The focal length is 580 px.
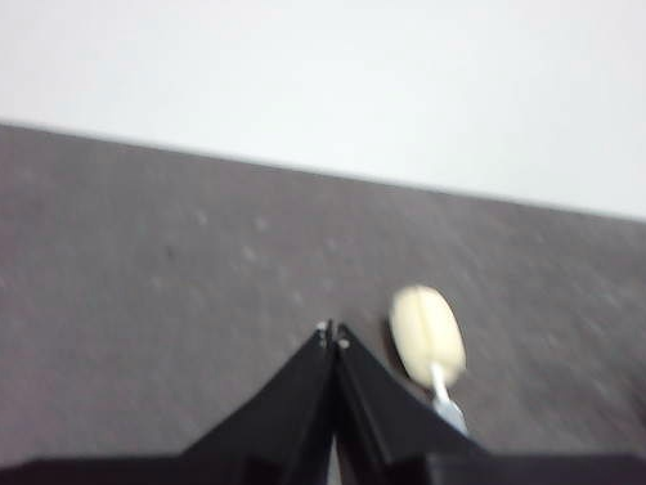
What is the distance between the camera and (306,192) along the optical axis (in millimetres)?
752

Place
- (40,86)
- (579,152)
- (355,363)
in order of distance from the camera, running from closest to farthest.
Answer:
1. (355,363)
2. (40,86)
3. (579,152)

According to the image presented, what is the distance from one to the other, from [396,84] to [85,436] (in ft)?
1.934

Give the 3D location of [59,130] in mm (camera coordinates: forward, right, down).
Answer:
(742, -331, -142)

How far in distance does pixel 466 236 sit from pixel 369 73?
248 millimetres

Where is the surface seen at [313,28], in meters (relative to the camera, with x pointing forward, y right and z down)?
(0.727, -0.012, -0.268)

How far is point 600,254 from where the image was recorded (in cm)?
79.4

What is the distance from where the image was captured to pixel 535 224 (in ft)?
2.756

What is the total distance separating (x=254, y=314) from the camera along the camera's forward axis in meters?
0.495

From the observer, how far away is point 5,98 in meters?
0.714

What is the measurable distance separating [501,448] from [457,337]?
0.087 m

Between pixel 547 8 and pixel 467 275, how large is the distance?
38.5cm

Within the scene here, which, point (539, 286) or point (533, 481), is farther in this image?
point (539, 286)

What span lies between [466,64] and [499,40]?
0.172 feet

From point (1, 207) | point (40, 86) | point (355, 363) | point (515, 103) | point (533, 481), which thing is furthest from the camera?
point (515, 103)

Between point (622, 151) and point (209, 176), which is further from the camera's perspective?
point (622, 151)

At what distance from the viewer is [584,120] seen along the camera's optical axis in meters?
0.848

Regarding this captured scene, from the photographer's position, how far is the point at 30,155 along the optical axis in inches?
26.20

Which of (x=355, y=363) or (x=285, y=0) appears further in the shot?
(x=285, y=0)

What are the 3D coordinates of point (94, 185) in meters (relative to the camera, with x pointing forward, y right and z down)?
(0.633, -0.246, -0.061)

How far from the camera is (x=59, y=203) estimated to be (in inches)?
22.95

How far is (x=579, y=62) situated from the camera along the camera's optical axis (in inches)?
31.57

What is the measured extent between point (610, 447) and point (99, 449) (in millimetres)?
365
